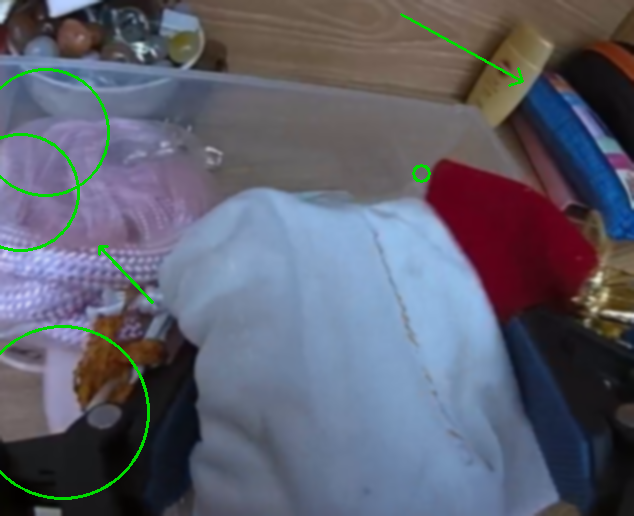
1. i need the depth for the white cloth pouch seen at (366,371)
It's about 0.092m away.
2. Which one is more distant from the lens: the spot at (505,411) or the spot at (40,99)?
The spot at (40,99) is farther.
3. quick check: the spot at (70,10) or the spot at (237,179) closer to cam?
The spot at (70,10) is the nearer one.
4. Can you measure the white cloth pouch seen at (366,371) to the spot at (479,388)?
Around 0.027m, point to point.
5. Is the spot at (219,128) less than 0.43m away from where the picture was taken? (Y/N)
Y
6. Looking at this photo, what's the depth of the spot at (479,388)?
0.098m from the camera.
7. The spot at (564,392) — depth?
About 0.082m.
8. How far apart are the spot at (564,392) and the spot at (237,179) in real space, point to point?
That's roughly 0.196m.
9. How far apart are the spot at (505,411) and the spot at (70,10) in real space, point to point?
Somewhere around 0.228m.
